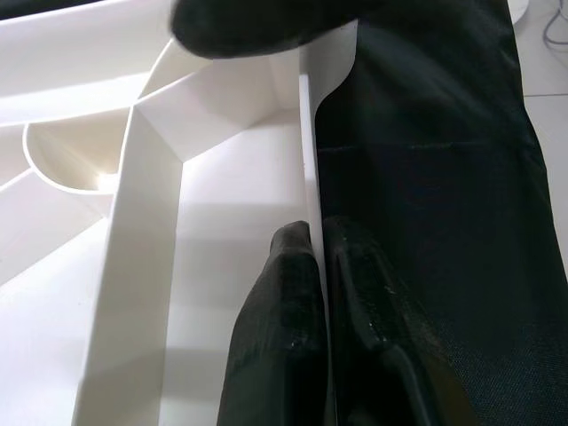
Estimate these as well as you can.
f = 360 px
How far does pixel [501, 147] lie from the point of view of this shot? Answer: 5.2 in
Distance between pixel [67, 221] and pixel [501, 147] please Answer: 6.8 in
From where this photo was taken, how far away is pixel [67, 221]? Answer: 5.7 in
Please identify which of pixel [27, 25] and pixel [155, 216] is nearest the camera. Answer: Pixel [155, 216]
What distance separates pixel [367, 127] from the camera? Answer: 5.9 in
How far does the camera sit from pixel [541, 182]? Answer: 4.9 in
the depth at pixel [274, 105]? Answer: 6.0 in
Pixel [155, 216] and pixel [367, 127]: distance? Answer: 3.6 in
